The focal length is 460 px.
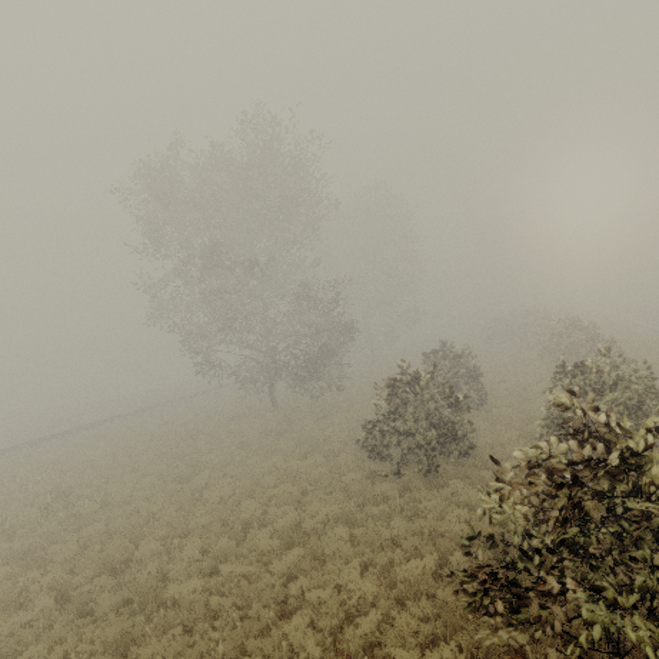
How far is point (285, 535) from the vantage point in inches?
423

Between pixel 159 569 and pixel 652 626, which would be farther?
pixel 159 569

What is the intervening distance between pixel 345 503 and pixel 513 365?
22360mm

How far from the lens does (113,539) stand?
42.9 feet

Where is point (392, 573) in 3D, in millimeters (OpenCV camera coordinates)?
(1257, 4895, 8614)

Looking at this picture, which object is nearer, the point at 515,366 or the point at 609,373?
the point at 609,373

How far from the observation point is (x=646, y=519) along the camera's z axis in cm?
452

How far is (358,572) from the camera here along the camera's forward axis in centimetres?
864

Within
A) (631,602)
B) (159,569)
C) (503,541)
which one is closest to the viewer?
(631,602)

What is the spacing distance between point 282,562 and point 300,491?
4827 millimetres

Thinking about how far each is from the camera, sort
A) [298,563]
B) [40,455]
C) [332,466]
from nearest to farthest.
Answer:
[298,563] < [332,466] < [40,455]

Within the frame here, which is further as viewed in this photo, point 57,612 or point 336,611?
point 57,612

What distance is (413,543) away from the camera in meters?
9.35

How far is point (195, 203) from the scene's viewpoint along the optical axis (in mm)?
26409

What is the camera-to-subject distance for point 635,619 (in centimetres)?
391

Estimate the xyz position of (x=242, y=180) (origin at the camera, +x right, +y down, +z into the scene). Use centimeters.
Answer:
(-474, -792, 2609)

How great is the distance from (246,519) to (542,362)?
2533 centimetres

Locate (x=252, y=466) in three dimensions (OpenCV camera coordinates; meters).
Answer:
(-3.07, 5.56, 17.81)

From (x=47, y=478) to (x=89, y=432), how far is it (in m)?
15.6

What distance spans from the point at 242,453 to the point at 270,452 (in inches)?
52.6
